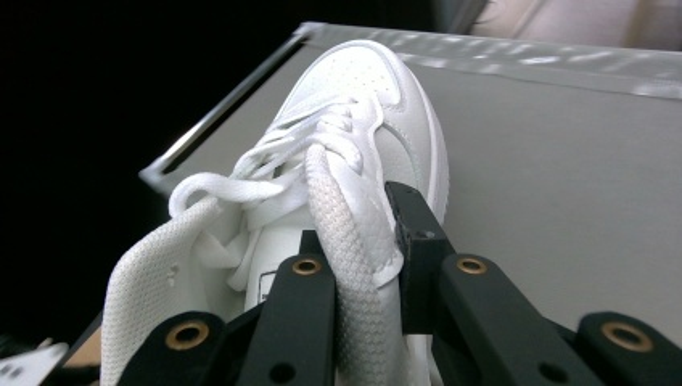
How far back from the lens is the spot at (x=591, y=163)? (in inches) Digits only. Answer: 8
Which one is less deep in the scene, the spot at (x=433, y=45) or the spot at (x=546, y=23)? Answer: spot at (x=433, y=45)
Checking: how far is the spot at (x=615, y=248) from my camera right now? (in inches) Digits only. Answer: 7
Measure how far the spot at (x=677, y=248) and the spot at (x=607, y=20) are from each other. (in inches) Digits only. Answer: 72
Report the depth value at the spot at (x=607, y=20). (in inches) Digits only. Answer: 59
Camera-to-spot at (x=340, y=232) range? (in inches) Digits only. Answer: 3
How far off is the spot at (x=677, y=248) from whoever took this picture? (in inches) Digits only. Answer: 7
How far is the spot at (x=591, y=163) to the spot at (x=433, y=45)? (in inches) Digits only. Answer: 7
